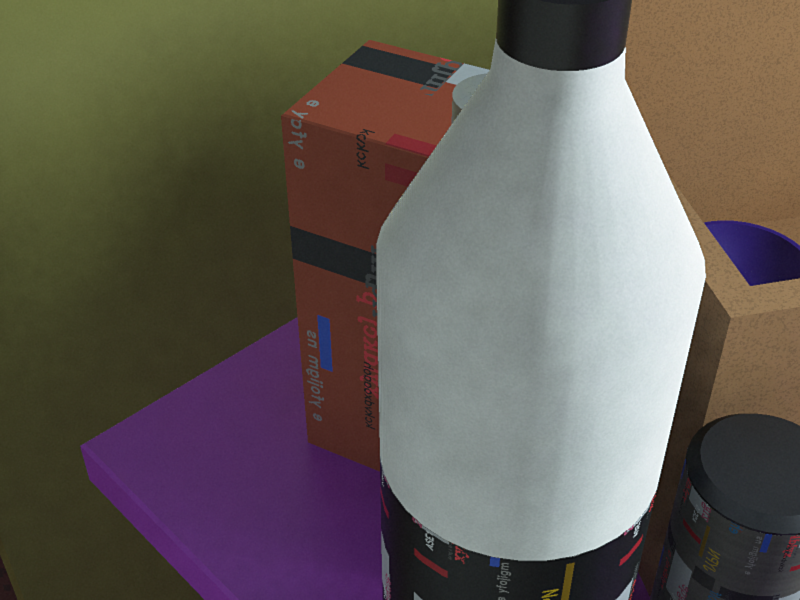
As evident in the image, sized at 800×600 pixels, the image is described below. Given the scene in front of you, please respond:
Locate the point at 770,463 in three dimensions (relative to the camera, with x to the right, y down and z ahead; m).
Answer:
(0.124, 0.055, 0.370)

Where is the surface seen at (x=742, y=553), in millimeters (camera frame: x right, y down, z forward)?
(113, 83, 363)

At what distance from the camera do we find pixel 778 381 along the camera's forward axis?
399 millimetres

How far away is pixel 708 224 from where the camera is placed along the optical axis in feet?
2.119

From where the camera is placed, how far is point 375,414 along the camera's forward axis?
1.691 feet

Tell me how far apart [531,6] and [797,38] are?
16.65 inches

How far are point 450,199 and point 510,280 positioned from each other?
0.025 metres

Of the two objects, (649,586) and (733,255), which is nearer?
(649,586)

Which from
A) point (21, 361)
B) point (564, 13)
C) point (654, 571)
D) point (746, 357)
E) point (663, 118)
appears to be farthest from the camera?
point (21, 361)

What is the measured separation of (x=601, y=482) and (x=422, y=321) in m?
0.070

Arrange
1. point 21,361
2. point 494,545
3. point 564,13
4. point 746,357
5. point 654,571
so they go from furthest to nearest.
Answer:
point 21,361
point 654,571
point 746,357
point 494,545
point 564,13

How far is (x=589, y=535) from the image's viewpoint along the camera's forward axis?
31.3cm

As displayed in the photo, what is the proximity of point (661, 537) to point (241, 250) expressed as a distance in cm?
45.6

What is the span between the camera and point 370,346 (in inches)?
19.23

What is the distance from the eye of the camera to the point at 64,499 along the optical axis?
827mm

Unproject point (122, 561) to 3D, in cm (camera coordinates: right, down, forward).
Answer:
(-22.9, 21.6, 91.2)

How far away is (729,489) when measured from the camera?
36.2 centimetres

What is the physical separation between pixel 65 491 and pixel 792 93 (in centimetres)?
57.4

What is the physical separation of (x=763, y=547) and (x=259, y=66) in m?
0.512

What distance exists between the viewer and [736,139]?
2.114 feet

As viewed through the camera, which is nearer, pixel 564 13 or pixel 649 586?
pixel 564 13

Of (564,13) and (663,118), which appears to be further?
(663,118)

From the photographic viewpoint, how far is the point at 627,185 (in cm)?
26.0
